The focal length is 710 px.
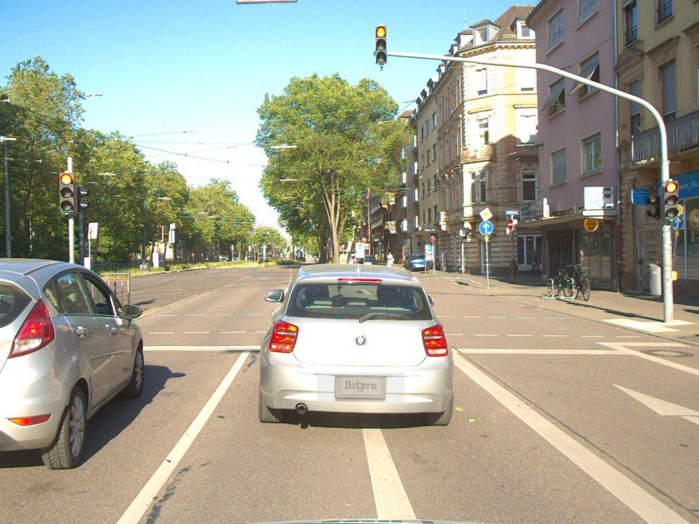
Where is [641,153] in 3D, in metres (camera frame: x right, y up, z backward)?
(9.72, 3.42, -23.56)

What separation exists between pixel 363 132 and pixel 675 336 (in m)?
53.2

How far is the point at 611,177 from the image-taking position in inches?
1084

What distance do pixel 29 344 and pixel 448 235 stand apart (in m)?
57.4

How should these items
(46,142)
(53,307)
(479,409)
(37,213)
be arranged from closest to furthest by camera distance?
1. (53,307)
2. (479,409)
3. (46,142)
4. (37,213)

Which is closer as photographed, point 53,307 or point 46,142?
point 53,307

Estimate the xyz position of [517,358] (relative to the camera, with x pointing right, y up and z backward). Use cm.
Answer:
(253, -139, -1067)

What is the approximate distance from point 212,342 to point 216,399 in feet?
15.7

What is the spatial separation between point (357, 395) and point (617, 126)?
76.5ft

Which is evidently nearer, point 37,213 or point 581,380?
point 581,380

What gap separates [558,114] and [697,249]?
1259cm

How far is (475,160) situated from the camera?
1977 inches

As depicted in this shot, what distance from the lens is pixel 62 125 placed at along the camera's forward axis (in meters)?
61.0

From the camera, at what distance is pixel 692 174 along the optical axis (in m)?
21.7

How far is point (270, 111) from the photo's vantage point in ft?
216

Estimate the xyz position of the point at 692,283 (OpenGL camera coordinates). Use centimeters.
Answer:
(1060, -64, -2193)

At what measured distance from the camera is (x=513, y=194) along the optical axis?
165 ft

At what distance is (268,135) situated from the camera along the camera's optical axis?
6846 centimetres

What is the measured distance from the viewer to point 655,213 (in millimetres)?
16485

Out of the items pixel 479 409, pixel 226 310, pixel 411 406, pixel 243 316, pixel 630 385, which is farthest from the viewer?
pixel 226 310

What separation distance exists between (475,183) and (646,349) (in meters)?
39.4

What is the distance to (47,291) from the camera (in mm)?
4796

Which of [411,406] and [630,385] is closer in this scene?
[411,406]
